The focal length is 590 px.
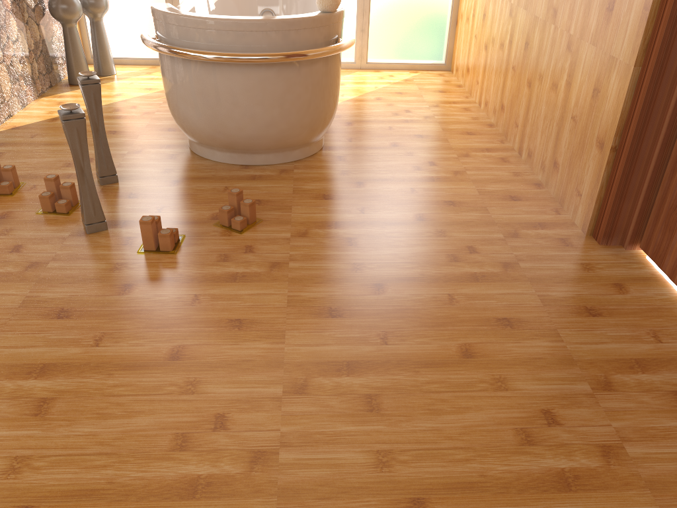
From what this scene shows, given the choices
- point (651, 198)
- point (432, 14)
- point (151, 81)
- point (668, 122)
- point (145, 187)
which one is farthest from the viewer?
point (432, 14)

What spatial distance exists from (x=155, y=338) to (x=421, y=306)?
0.82 meters

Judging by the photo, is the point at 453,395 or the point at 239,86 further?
the point at 239,86

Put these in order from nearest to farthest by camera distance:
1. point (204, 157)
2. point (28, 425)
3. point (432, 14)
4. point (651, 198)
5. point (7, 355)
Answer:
point (28, 425) < point (7, 355) < point (651, 198) < point (204, 157) < point (432, 14)

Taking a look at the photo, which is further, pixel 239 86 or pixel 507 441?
pixel 239 86

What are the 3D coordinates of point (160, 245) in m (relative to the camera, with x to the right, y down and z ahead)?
(-0.64, -0.03, 2.12)

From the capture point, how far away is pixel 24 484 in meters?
1.28

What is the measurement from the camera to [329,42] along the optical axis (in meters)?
2.57

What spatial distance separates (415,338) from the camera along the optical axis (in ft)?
5.73

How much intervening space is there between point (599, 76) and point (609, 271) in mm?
744

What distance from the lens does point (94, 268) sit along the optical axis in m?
2.02

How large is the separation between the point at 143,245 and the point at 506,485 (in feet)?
4.77

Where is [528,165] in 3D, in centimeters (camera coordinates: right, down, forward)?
(95, -44, 293)

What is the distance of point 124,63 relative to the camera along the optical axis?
14.4ft

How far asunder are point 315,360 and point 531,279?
86 centimetres

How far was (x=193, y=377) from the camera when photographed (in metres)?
1.58

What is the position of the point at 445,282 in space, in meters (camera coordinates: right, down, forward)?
(0.37, 0.10, 2.01)

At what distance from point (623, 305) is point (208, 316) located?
134 cm

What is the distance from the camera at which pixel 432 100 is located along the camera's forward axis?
151 inches

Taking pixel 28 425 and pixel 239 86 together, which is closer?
pixel 28 425

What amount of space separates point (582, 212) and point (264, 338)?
1414 millimetres

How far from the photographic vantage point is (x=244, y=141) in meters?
2.67

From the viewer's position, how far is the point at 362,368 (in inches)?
64.3
